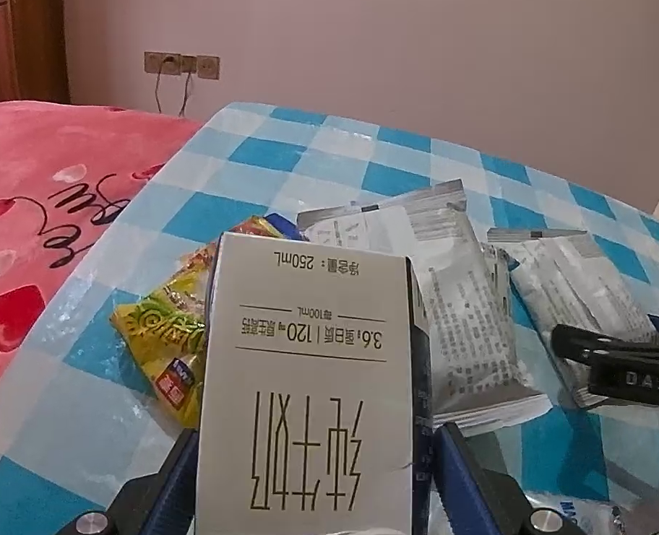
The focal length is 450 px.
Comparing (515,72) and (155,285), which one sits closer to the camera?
(155,285)

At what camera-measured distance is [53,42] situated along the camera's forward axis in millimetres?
1481

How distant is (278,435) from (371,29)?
1.448 m

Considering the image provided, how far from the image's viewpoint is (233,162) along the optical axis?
1.154 feet

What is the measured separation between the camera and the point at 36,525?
12.2cm

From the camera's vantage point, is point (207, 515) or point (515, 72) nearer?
point (207, 515)

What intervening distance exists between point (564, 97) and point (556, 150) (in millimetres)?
194

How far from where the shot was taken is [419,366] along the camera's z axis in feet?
0.360

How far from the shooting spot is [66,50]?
5.163 ft

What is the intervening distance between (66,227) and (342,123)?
1.078 feet

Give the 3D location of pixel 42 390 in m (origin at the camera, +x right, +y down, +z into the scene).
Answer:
(-0.133, 0.053, 0.168)

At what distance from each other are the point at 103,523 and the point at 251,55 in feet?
5.307

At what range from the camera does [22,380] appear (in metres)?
0.169

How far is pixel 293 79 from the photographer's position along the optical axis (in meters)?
1.463

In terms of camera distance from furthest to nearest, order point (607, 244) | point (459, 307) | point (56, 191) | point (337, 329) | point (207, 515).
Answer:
1. point (56, 191)
2. point (607, 244)
3. point (459, 307)
4. point (337, 329)
5. point (207, 515)

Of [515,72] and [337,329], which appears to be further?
[515,72]

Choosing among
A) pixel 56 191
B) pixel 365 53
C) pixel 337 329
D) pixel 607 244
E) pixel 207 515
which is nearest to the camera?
pixel 207 515

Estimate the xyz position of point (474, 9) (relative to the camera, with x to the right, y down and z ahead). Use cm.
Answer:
(44.1, -80.6, 114.7)

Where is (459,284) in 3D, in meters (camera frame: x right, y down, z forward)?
(0.059, 0.007, 0.196)

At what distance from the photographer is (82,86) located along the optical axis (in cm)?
167.1

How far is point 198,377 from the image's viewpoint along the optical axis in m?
0.168

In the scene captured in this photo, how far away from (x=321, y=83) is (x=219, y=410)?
150.9 cm

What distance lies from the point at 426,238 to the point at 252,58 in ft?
4.837
